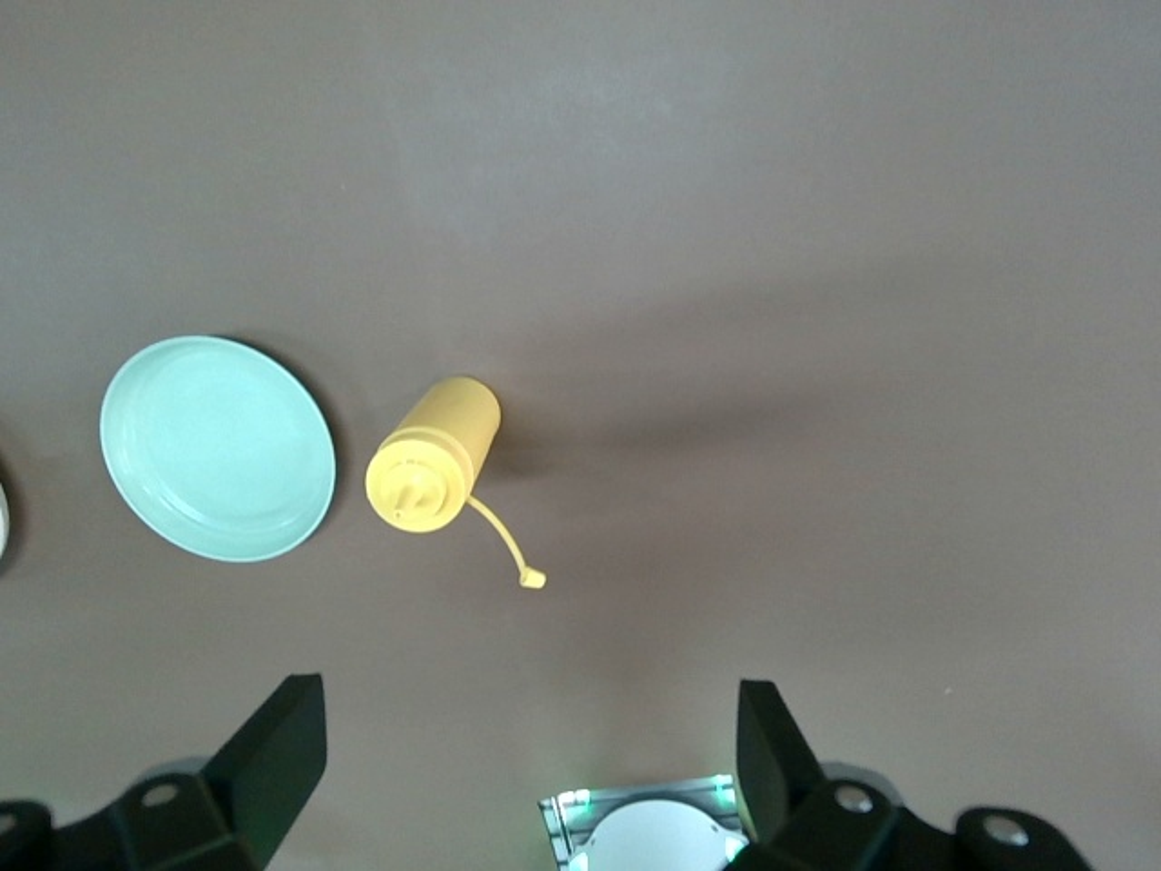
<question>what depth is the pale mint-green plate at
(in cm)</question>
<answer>59.8 centimeters.</answer>
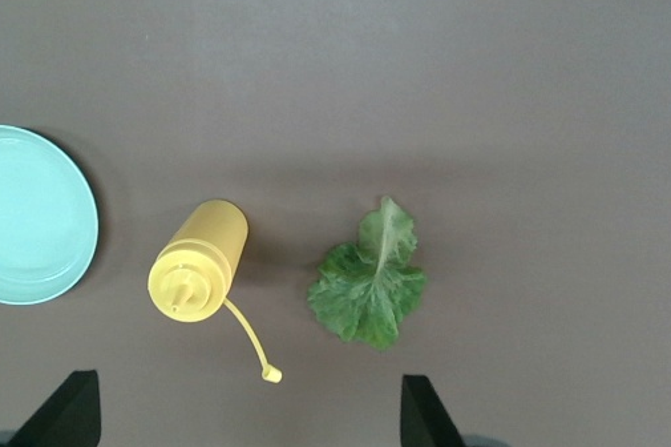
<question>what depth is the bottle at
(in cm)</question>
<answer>39.1 centimeters.</answer>
